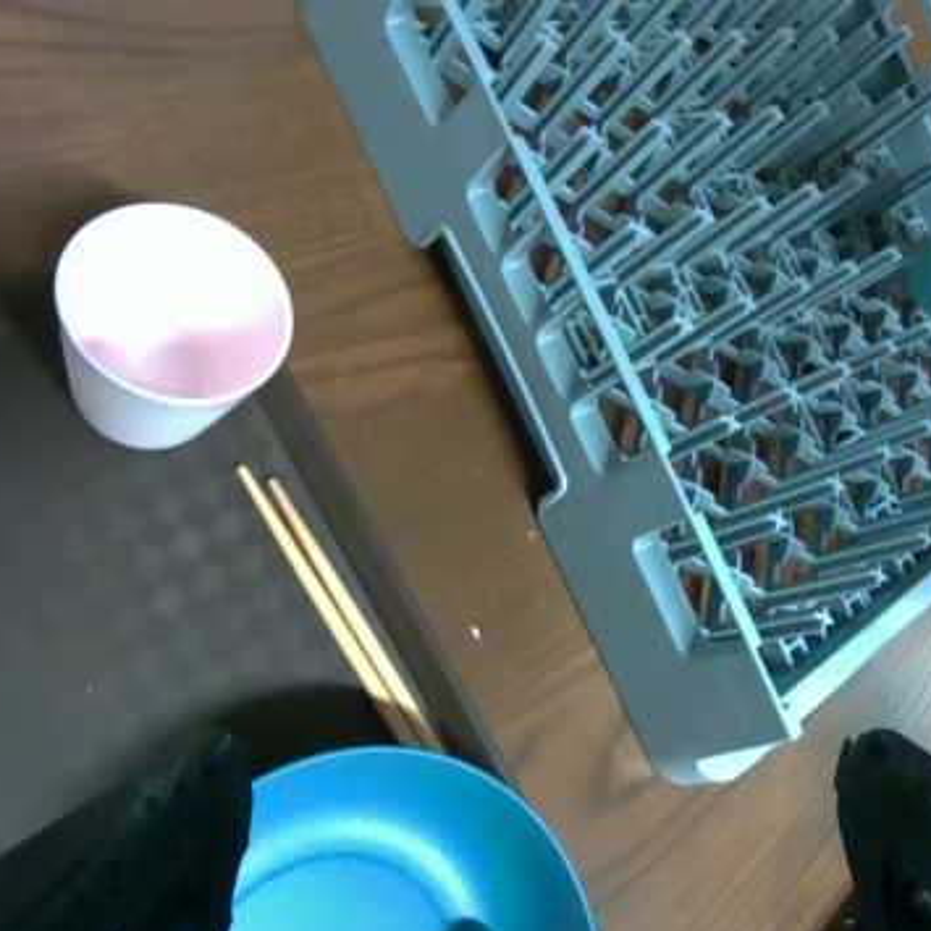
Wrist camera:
[request] The black tray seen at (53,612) — left of the gripper or not? (Y/N)
[reply] Y
[request] Forward gap along the tool axis between gripper tips and the black tray?
[reply] 0.194 metres
